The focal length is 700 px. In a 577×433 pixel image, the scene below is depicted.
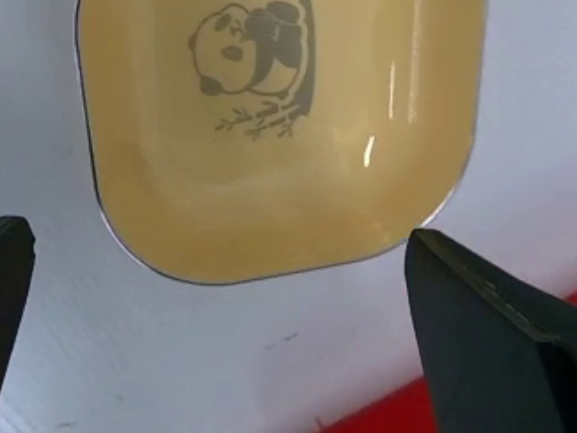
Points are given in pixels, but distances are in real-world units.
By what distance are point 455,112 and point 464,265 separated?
16.3 centimetres

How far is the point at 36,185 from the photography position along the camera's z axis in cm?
25.8

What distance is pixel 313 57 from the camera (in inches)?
10.64

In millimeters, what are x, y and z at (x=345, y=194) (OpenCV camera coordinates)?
(23, -10, 288)

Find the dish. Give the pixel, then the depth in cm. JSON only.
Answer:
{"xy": [279, 73], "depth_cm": 26.8}

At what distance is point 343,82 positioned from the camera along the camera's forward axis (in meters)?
0.28

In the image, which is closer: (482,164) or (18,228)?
(18,228)

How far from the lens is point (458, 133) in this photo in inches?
10.70

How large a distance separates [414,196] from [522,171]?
0.262 ft

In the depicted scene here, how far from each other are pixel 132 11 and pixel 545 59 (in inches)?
7.30

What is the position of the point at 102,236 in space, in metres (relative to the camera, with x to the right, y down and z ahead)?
(-0.075, 0.008, 0.276)

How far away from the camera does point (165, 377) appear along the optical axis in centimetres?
31.6

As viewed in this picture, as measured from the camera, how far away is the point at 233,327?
31.7 cm

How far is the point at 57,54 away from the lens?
240 millimetres

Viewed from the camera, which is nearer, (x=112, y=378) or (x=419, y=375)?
(x=112, y=378)

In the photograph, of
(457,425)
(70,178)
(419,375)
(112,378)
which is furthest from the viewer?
(419,375)

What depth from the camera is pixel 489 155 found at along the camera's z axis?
1.060 feet

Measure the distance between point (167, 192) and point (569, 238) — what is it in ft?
0.69
